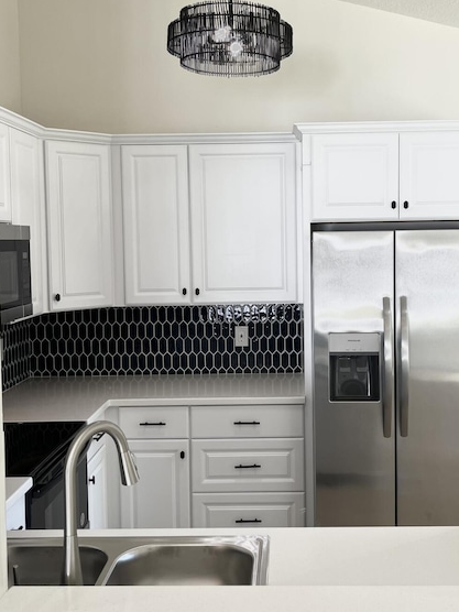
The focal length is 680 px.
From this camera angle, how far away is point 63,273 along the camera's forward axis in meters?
3.45

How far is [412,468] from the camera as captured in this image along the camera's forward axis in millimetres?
3142

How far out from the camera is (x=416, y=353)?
3088mm

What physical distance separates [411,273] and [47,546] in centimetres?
211

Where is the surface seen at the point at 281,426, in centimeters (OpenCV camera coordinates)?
(26, 60, 337)

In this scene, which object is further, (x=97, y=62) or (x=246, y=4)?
(x=97, y=62)

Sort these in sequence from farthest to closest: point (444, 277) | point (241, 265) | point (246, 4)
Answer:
point (241, 265)
point (444, 277)
point (246, 4)

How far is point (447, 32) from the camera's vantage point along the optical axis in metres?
3.64

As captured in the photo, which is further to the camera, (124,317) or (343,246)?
(124,317)

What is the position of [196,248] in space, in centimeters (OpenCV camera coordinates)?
(-17, -31, 361)

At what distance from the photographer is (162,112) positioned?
3.85 meters

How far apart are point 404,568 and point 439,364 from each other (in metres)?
1.99

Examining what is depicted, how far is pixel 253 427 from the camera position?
11.1 ft

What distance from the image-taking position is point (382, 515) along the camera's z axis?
10.4 ft

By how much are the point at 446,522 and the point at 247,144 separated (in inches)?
83.4

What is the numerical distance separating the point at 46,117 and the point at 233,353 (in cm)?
174

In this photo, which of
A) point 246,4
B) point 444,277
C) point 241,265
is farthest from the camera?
point 241,265

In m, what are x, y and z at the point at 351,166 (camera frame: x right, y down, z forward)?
(0.59, -0.67, 3.18)

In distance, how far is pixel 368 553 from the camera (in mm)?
1290

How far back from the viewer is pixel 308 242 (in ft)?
10.4

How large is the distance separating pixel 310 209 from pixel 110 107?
145 centimetres

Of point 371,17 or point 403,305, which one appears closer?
point 403,305

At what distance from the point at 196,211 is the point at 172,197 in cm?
15
